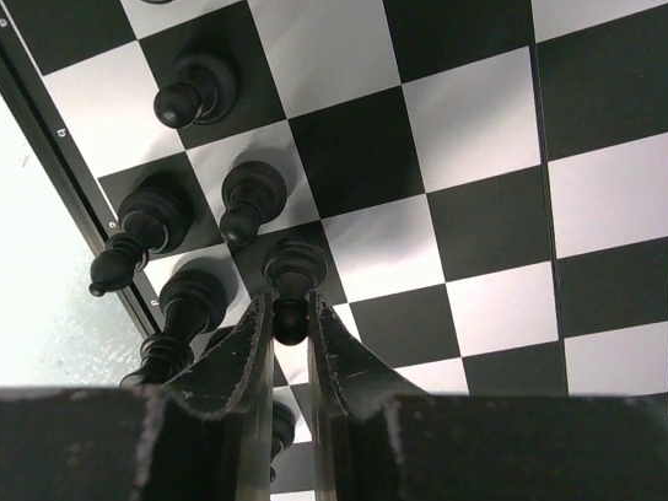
Prompt: Scanning sideways across the image, starting from which edge, right or left, would the black chessman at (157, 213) turn up later?
Response: Right.

Prompt: If the robot shifts sideways to the camera's right, does it go away from or toward the black chessman?
Response: Away from.

